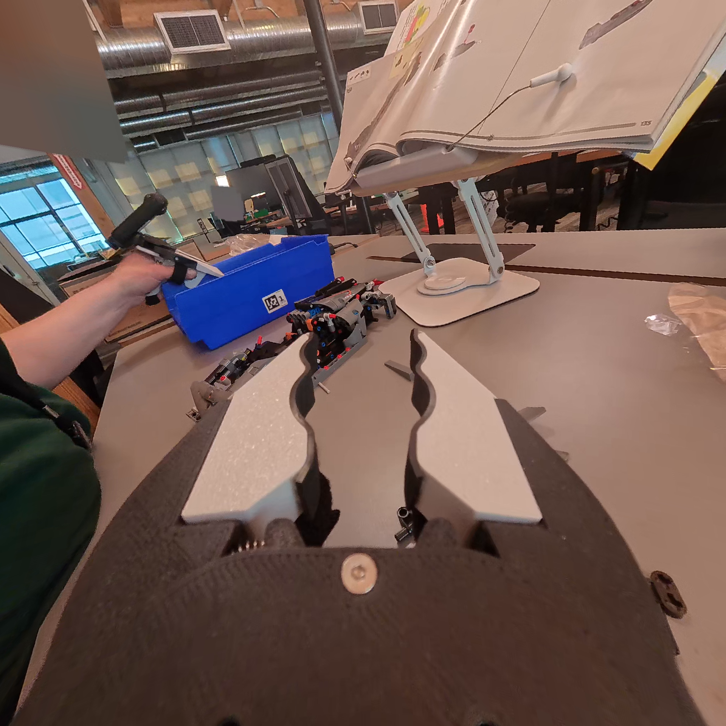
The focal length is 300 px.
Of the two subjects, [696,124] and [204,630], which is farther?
[696,124]

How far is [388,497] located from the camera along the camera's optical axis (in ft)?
0.653

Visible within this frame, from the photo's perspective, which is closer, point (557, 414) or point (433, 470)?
point (433, 470)

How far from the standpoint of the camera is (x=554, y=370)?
0.256m

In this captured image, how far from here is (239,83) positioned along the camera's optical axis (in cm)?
480.5

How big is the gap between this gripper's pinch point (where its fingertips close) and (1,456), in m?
0.271

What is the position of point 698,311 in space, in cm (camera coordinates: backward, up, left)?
(-22.5, 3.8, -24.8)

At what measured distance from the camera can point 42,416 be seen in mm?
283

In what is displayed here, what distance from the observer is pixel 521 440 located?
0.259 ft

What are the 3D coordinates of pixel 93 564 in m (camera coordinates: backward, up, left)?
(-0.054, -0.036, 0.048)

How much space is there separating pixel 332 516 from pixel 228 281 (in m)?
0.412

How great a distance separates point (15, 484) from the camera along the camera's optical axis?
20.5 cm

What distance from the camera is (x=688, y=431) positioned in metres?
0.182

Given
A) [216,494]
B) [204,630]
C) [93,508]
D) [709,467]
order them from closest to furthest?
[204,630]
[216,494]
[709,467]
[93,508]

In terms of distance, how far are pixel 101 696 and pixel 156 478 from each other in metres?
0.037

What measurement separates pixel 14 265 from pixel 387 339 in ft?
22.091

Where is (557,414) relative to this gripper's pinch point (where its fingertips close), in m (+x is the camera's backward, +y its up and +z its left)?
(-0.065, -0.051, -0.138)

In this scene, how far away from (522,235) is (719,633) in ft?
1.998

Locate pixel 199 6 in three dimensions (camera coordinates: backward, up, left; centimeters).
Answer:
(-380.7, 445.9, 204.4)

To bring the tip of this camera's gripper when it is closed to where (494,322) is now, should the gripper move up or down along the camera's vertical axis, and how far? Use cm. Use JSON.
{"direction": "up", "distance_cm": 3.1}

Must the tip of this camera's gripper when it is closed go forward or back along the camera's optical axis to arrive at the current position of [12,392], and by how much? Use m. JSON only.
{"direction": "forward", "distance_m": 0.123}

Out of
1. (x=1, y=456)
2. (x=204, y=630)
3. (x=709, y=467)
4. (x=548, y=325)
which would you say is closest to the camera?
(x=204, y=630)

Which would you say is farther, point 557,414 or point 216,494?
point 557,414

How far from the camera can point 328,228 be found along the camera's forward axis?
2.725m

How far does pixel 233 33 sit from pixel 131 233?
195.35 inches

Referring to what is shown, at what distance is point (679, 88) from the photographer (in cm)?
17.6

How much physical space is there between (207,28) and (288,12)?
1.635 meters
